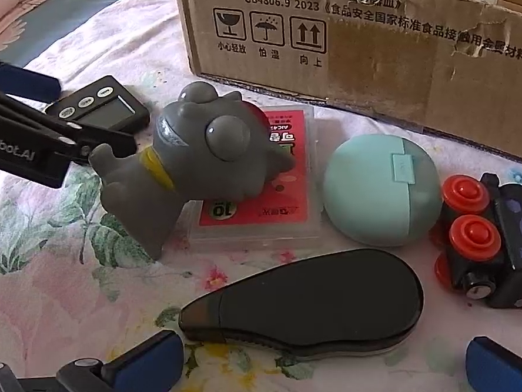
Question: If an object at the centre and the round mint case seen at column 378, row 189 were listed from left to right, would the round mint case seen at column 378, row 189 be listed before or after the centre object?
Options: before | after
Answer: after

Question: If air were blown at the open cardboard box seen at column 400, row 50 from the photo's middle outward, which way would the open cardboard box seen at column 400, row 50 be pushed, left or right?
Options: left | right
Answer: right

